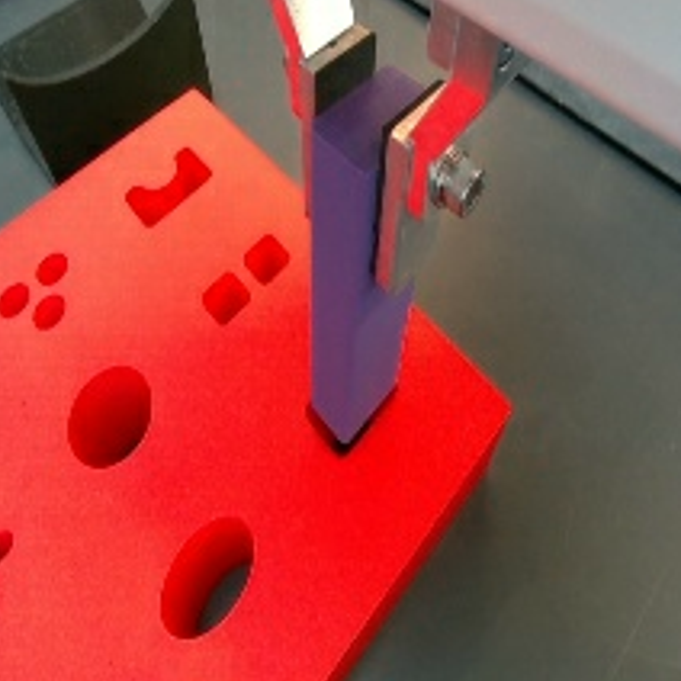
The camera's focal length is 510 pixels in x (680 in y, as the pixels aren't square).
Question: Guess how far the spot at pixel x=175, y=290 is from the lens. Measure in inches.
Answer: 9.2 in

Question: How far is the spot at pixel x=149, y=101 from the spot at pixel x=496, y=293, in inches?
Answer: 9.6 in

Question: From where the camera is, is the spot at pixel x=27, y=592 the more distant one compared to the spot at pixel x=149, y=101?
Answer: no

